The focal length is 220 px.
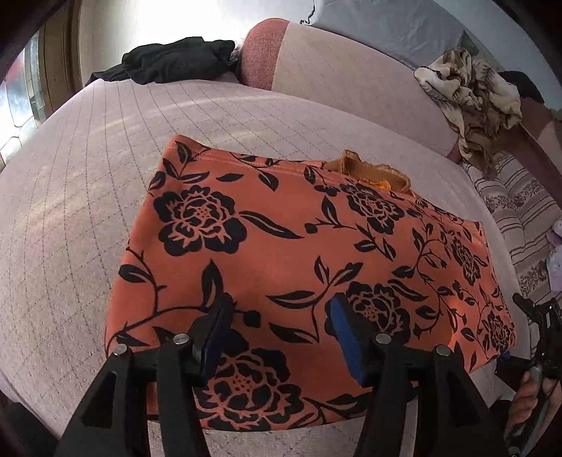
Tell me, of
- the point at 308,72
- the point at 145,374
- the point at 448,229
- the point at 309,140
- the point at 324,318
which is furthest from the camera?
the point at 308,72

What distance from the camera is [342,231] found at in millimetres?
178

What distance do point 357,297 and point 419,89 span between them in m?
0.612

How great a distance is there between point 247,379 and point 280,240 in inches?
3.85

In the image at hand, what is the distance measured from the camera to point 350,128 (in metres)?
0.376

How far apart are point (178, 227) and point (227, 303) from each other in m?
0.071

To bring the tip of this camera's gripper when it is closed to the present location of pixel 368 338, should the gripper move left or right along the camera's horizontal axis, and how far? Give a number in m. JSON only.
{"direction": "right", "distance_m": 0.038}

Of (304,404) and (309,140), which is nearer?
(304,404)

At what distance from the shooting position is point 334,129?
0.349m

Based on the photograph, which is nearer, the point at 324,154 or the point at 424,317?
the point at 424,317

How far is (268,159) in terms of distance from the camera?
212 millimetres

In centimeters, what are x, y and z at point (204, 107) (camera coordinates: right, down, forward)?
(-12.2, -22.0, 29.2)

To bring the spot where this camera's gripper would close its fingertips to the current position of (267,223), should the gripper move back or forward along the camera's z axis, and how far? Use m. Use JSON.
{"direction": "forward", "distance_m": 0.034}

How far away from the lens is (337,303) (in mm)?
108

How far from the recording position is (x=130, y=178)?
182 millimetres

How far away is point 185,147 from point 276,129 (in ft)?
0.522

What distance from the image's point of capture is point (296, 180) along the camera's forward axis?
0.201 meters

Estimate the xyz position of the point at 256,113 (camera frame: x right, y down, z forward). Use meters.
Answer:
(-0.037, -0.213, 0.313)

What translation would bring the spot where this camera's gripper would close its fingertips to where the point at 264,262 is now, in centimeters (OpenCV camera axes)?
(-1.0, -2.1, 1.5)

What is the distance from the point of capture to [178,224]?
14.5 cm

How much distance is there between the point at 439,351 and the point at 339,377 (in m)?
0.070

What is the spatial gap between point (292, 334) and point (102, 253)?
16.0 centimetres

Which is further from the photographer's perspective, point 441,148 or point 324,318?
point 441,148

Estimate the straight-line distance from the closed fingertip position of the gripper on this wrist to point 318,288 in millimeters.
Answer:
29

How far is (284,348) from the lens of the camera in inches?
4.61

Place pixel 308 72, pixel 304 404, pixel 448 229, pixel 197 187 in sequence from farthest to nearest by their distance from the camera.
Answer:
pixel 308 72
pixel 448 229
pixel 197 187
pixel 304 404

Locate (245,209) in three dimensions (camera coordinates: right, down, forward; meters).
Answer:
(-0.027, -0.025, 0.167)
